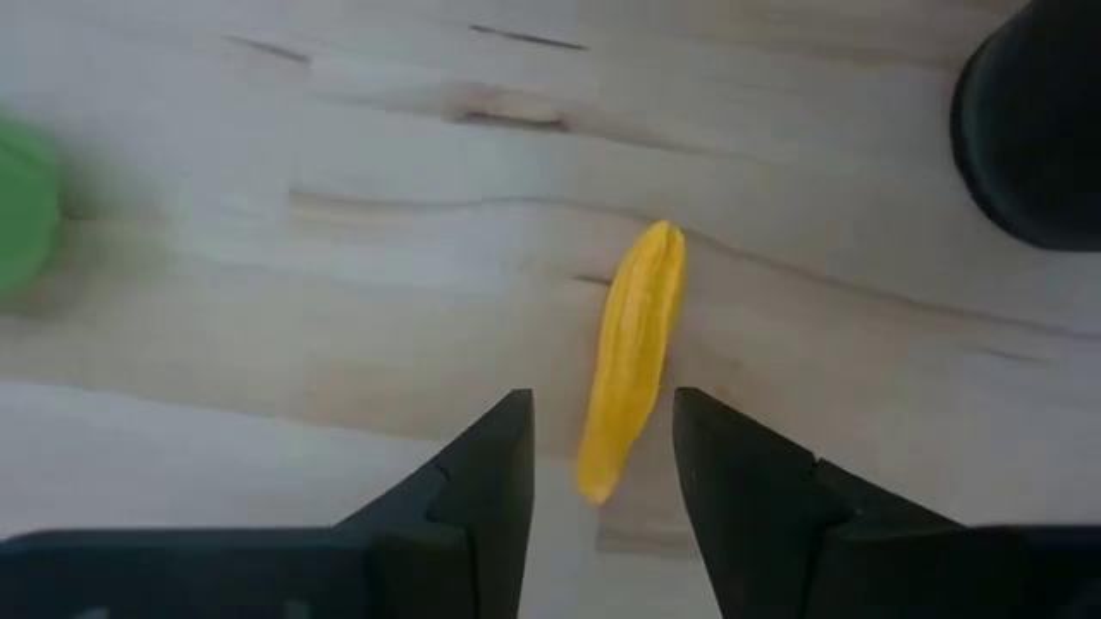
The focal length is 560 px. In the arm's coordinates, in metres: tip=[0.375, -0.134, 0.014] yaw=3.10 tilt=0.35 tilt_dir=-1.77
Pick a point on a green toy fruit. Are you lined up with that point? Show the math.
Green toy fruit: at (28, 162)
Where the gripper would land: (594, 392)
Gap right in the image ~ -0.114 m
Gap up in the image ~ 0.048 m
Image right, in the arm's axes = (cos(yaw), sin(yaw)) = (cos(3.10), sin(3.10)) = (-0.999, 0.042)
Image up, in the arm's axes = (-sin(yaw), cos(yaw)) = (-0.042, -0.999)
Move = gap right * image right + gap up * image up = -0.114 * (-0.999, 0.042) + 0.048 * (-0.042, -0.999) = (0.112, -0.053) m
New position = tip + move = (0.375, -0.134) + (0.112, -0.053) = (0.487, -0.187) m
Length of the move = sqrt(0.112**2 + (-0.053)**2) = 0.124 m
Lined up (within 0.02 m)? 0.124 >= 0.02, so no
